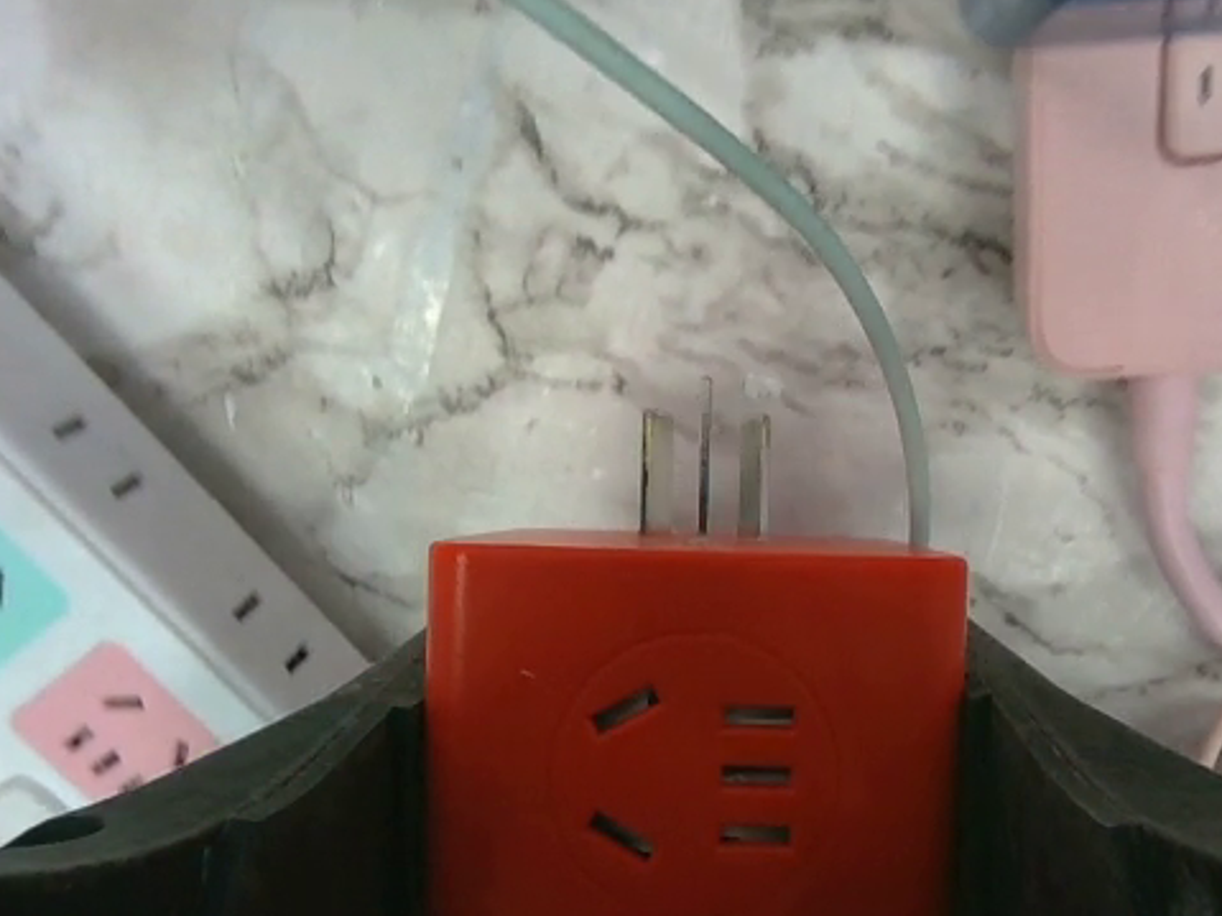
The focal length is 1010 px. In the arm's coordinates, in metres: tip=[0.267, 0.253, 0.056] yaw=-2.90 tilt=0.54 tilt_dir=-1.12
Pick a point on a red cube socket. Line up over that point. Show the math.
Red cube socket: at (692, 736)
Where the gripper would land: (705, 637)
Gap right in the image ≈ 0.006 m
Gap up in the image ≈ 0.011 m, after correcting for the viewing angle (in raw pixels, the point is below the landing spot)
Image right, in the arm's axes = (cos(yaw), sin(yaw)) = (cos(-2.90), sin(-2.90)) = (-0.971, -0.239)
Image up, in the arm's axes = (-sin(yaw), cos(yaw)) = (0.239, -0.971)
Move = gap right * image right + gap up * image up = 0.006 * (-0.971, -0.239) + 0.011 * (0.239, -0.971) = (-0.003, -0.012) m
Target = tip + move = (0.267, 0.253) + (-0.003, -0.012) = (0.264, 0.241) m
Length of the move = sqrt((-0.003)^2 + (-0.012)^2) = 0.012 m
Lined up to begin with (within 0.02 m)? 0.012 < 0.02, so yes
